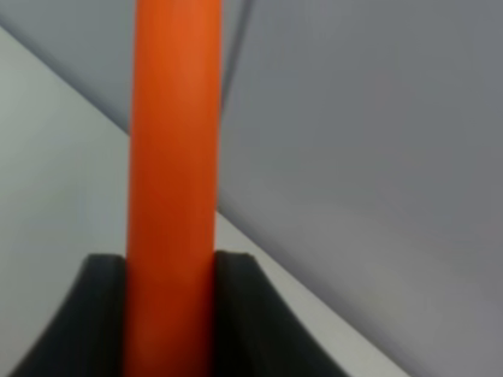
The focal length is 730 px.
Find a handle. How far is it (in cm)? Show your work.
Pixel: (177, 82)
Edge pixels: (130, 175), (215, 178)
Size in pixels = √((215 − 130)² + (178 − 175)²) = 85 px
Actual size ≈ 1.3 cm
Distance = focal length × actual size / size in pixels = 730 × 1.3 / 85 = 11.2 cm
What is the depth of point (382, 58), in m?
0.226
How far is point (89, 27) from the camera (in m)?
0.344
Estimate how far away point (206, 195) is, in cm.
10.9
